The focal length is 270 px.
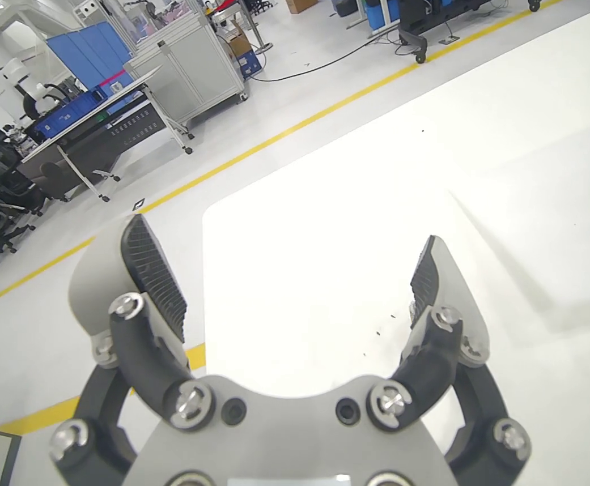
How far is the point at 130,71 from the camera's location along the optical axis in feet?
8.177

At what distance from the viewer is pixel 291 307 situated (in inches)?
13.34

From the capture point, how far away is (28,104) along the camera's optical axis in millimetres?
2717

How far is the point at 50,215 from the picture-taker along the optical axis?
3353 millimetres

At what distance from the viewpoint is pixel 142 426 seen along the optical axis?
1180 millimetres

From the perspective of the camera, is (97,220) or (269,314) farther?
(97,220)

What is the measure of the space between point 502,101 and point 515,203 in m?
0.213

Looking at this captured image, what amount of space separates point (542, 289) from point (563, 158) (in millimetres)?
181

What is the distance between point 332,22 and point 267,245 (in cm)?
429.4

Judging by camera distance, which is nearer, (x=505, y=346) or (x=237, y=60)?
(x=505, y=346)

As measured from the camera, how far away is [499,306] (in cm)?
25.1

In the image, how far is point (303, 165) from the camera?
49.6 cm

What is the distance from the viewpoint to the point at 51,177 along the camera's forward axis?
3.099m

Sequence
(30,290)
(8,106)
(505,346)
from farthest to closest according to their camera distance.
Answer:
(8,106) → (30,290) → (505,346)

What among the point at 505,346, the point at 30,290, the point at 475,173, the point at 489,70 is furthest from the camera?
the point at 30,290

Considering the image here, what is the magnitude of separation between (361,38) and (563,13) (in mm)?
1740

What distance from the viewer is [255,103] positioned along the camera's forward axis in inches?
107.50

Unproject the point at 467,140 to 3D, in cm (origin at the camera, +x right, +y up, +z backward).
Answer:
(25.1, 14.9, -37.4)

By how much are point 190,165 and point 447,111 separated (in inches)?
96.01

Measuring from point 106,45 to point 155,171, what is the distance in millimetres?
5493

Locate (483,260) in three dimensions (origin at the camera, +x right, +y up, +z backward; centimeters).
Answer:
(19.8, -1.9, -27.8)

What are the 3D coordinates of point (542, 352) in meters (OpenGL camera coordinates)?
(0.210, -0.093, -0.220)
